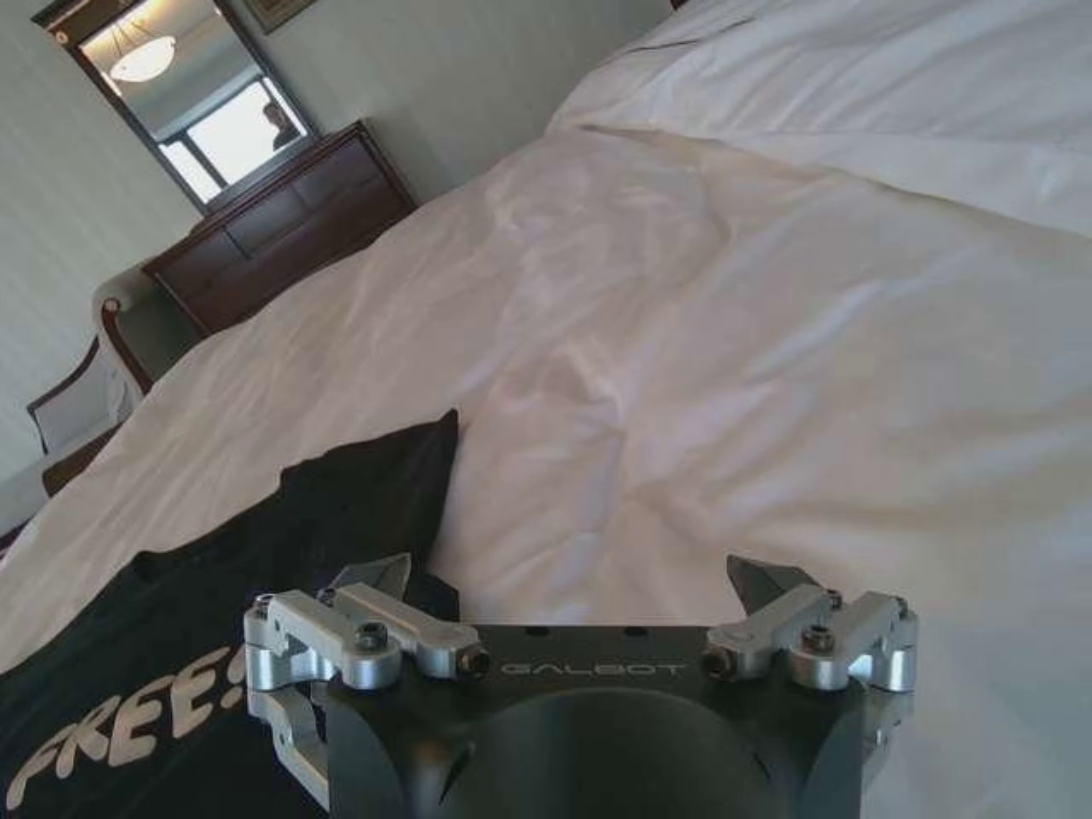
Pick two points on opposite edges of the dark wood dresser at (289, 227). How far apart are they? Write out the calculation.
Actual size ~ 115.6 cm
Edge pixels: (175, 300), (390, 163)
Size in the image = sqrt((390 - 175)**2 + (300 - 163)**2) = 255 px
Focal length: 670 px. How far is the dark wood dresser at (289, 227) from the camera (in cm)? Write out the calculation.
Depth = focal length * actual size / size in the image = 670 * 115.6 / 255 = 303.7 cm
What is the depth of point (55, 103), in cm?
300.7
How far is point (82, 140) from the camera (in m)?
3.09
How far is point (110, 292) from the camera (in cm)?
273.2
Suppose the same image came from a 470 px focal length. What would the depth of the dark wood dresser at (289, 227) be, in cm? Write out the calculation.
Depth = focal length * actual size / size in the image = 470 * 115.6 / 255 = 213.1 cm
